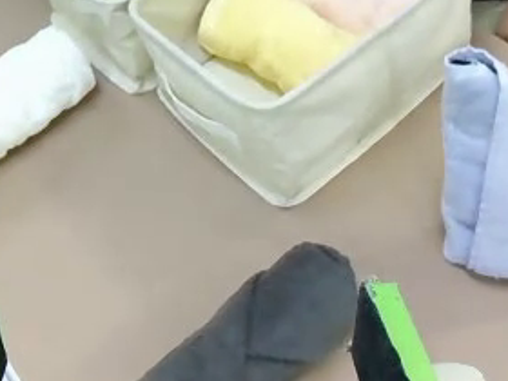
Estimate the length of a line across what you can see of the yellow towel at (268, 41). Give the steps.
Real size ≈ 8.2 cm
Endpoints: (251, 67), (297, 0)
Size in the image = √((297 − 251)² + (67 − 0)²) = 81 px
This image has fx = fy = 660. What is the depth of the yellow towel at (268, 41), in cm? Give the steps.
Depth = focal length × real size / size in the image = 660 × 8.2 / 81 = 66.8 cm
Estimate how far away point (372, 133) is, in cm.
60.4
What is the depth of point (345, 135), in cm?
57.4
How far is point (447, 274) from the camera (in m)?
0.519
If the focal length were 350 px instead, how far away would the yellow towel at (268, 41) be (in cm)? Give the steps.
Depth = focal length × real size / size in the image = 350 × 8.2 / 81 = 35.4 cm
